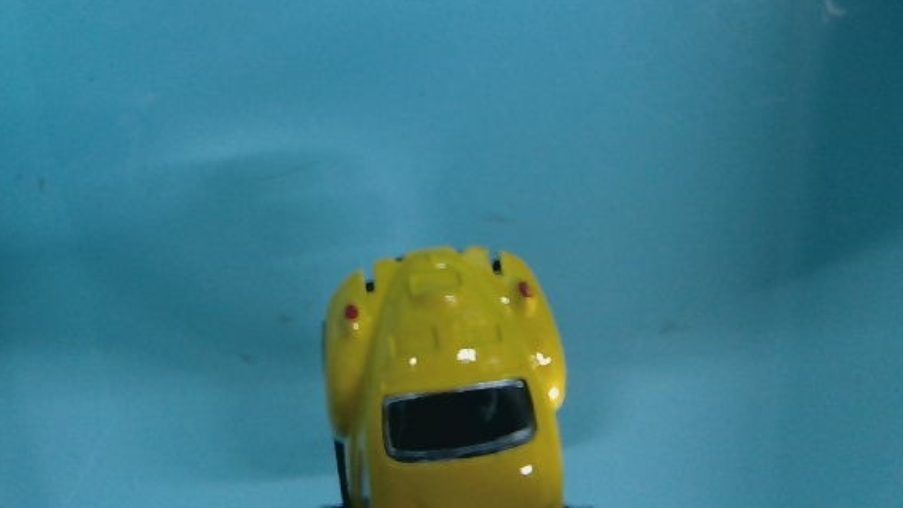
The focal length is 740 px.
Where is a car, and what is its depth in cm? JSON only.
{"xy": [444, 352], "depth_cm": 12.7}
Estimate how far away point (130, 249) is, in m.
0.217
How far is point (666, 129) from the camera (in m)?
0.206
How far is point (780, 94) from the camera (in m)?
0.204
